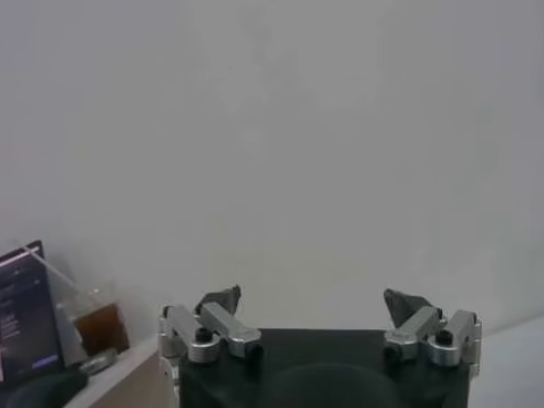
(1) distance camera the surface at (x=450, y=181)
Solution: about 22.8in
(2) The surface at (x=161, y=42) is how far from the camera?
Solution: about 26.4in
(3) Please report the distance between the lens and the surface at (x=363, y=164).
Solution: about 23.9in
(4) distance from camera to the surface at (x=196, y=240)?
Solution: about 26.6in
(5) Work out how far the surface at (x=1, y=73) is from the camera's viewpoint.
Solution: about 29.2in
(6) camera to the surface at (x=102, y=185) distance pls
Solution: about 28.0in
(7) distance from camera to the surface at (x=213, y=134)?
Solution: about 25.9in
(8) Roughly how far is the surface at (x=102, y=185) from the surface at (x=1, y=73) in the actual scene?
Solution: about 11.7in
